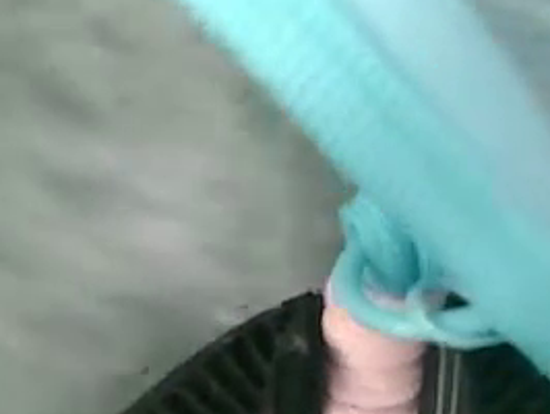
How far away does the point at x=63, y=315 sit from the point where this was shot? (Unit: centimetres) Round it. Answer: Roughly 15 centimeters.
Okay, the point at x=236, y=176 versus the point at x=17, y=392: which one's closer to the camera? Answer: It's the point at x=236, y=176.
Of the point at x=42, y=344 and the point at x=69, y=98, which is a longer way from the camera? Answer: The point at x=42, y=344 is deeper.
How far into the scene is the point at x=106, y=253, counting from the camera? (Unit: centimetres) Round it. Answer: Somewhere near 14 centimeters.
need distance the point at x=42, y=344 to the point at x=69, y=98
(Unit: centimetres) Round it. Answer: Roughly 4 centimeters.
